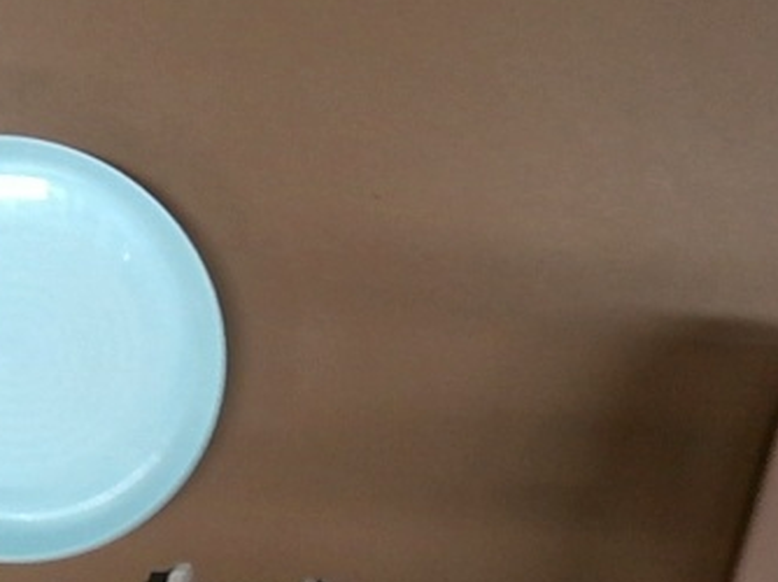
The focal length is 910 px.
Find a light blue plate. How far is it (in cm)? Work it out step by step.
Position in the image: (1, 336)
Endpoints: (4, 138), (4, 559)
Size in the image = 559 - 138 = 421 px
Physical size ≈ 18.5 cm
Distance = focal length * physical size / size in the image = 910 * 18.5 / 421 = 40.0 cm
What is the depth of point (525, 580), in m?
0.449
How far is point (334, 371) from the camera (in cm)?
41.9
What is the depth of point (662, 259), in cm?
42.2
